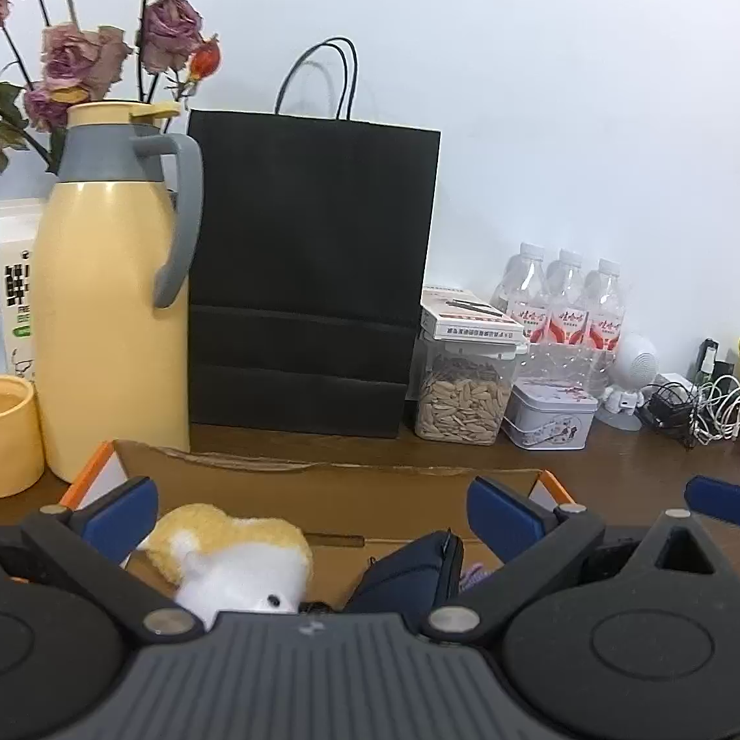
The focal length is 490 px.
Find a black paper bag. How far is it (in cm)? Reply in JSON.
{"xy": [310, 277], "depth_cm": 47.8}
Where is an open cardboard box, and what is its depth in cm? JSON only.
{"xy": [317, 469], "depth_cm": 33.0}
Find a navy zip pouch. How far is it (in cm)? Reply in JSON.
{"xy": [414, 576], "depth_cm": 22.8}
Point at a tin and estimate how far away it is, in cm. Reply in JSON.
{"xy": [551, 420], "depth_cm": 50.7}
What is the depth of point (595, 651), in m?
0.05
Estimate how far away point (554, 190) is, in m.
0.56
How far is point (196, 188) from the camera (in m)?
0.31
